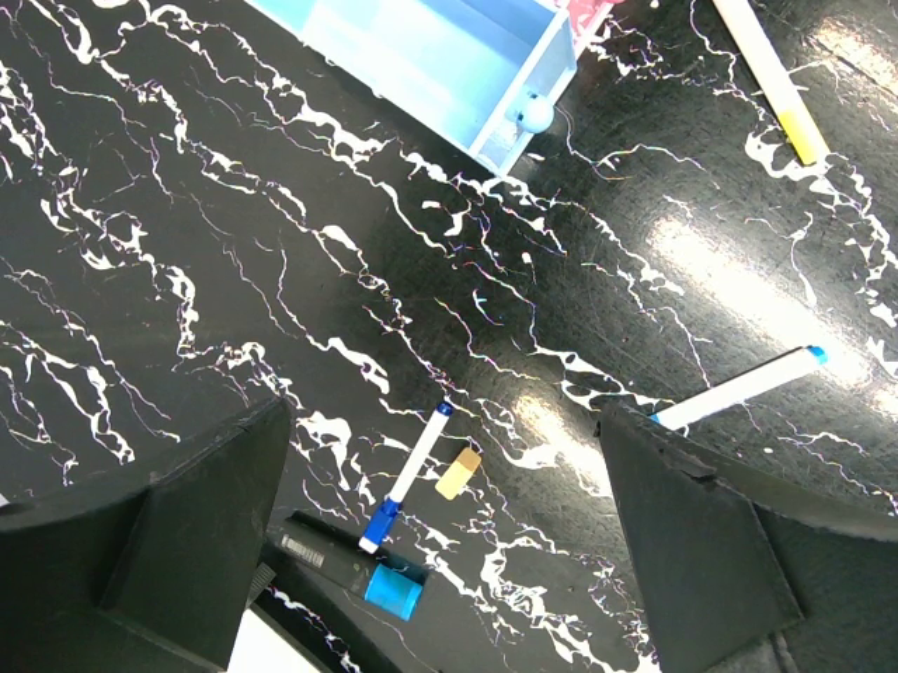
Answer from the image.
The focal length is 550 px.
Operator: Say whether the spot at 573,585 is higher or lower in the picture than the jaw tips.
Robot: lower
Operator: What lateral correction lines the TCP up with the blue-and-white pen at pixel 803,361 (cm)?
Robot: right by 19.2 centimeters
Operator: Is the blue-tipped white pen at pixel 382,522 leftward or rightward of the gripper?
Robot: left
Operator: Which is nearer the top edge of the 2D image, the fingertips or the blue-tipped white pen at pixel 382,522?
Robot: the fingertips
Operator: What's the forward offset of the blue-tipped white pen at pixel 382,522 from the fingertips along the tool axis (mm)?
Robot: 58 millimeters
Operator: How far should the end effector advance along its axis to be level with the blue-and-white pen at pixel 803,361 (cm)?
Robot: 10.1 centimeters
